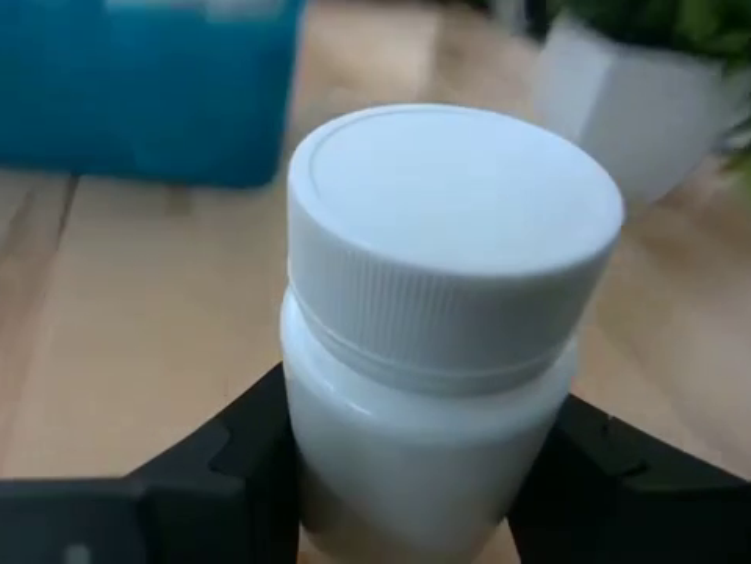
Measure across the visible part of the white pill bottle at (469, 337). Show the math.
Physical size ≈ 3.5 cm
Edge pixels: (280, 328), (573, 343)
Apparent size = sqrt((573 - 280)^2 + (343 - 328)^2) = 293 px
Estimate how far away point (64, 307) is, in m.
0.147
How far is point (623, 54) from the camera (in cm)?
19.0
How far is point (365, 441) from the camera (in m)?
0.060
